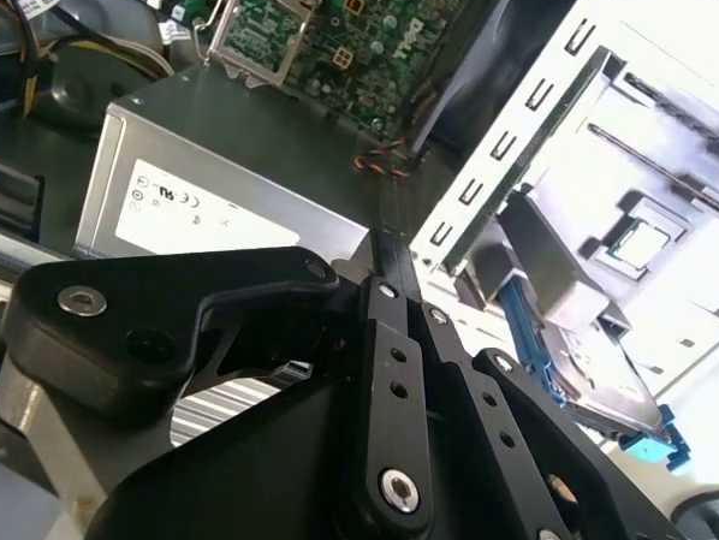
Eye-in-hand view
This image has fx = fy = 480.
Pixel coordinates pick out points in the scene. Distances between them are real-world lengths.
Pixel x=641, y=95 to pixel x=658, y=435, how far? 8.7 inches.
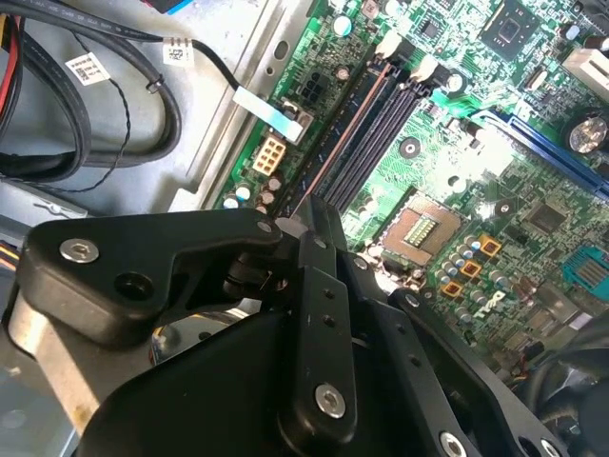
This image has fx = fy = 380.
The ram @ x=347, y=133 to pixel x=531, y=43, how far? 4.3 inches.
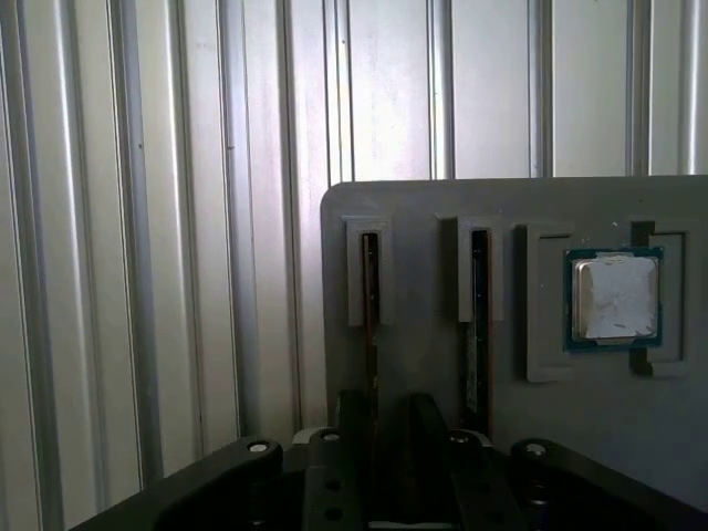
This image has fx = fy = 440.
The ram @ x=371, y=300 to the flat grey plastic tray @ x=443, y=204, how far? 1.8 inches.
